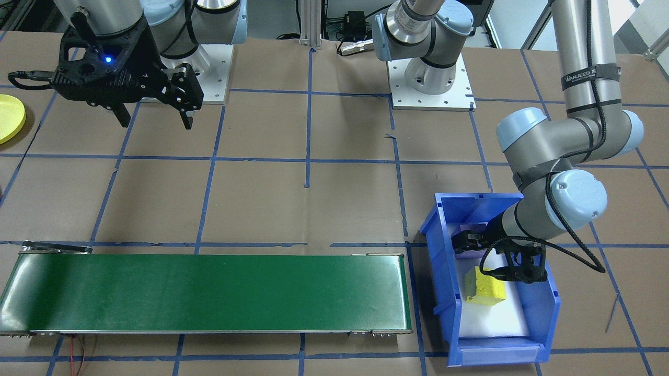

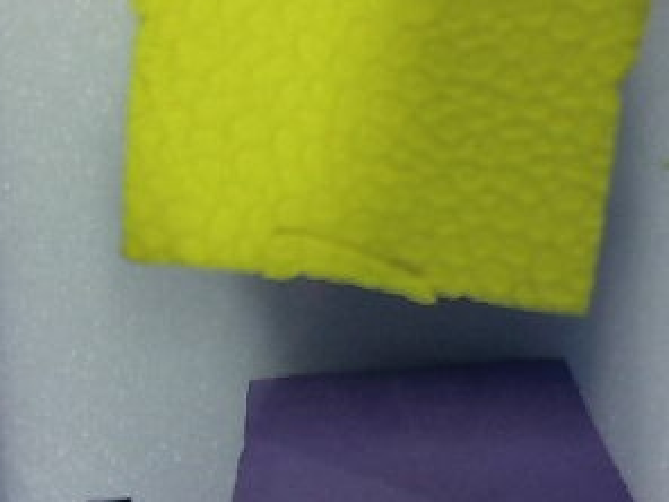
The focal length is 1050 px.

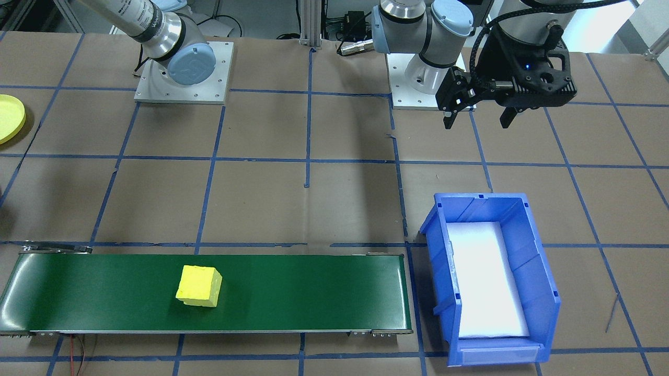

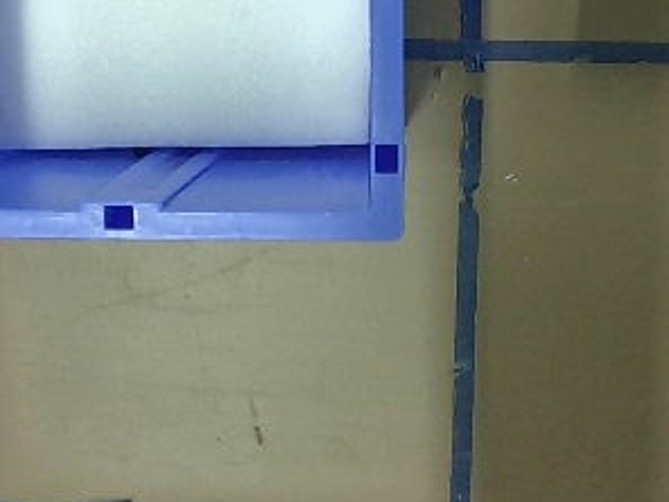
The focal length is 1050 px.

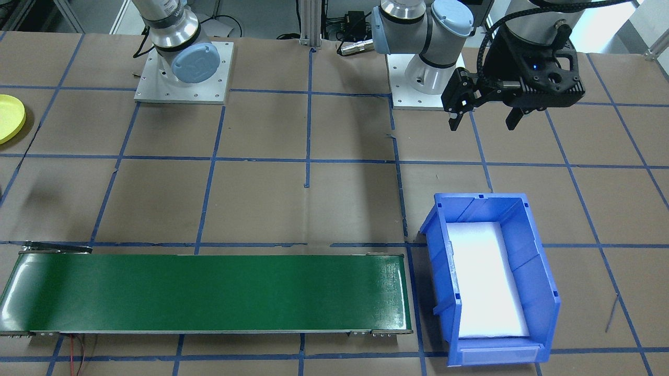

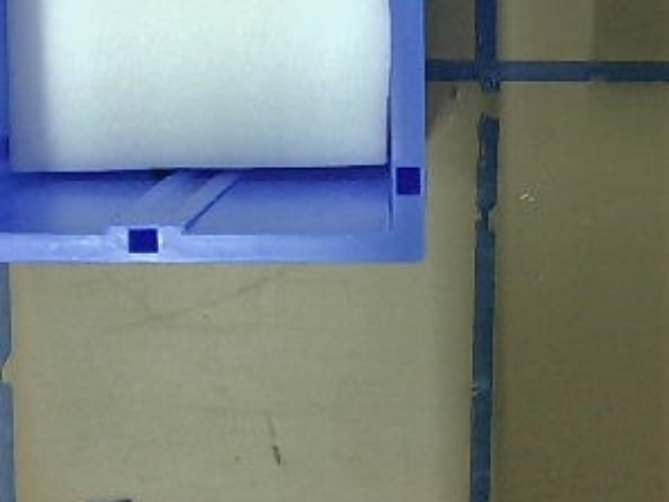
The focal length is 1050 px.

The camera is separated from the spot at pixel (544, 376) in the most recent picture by 52.1 cm.
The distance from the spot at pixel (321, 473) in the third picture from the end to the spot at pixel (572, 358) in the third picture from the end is 13.8 cm.
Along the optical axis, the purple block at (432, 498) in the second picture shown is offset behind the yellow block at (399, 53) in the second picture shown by 4.0 cm.
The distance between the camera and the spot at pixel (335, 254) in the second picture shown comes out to 12.3 cm.
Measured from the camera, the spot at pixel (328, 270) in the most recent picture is 51.8 cm away.
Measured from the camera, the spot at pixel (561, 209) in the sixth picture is 50.3 cm away.
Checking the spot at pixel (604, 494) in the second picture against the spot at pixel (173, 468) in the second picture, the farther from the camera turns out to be the spot at pixel (173, 468) in the second picture.
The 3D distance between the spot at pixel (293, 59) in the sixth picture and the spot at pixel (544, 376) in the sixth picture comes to 20.0 cm.
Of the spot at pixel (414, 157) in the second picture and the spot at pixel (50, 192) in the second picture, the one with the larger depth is the spot at pixel (50, 192) in the second picture.
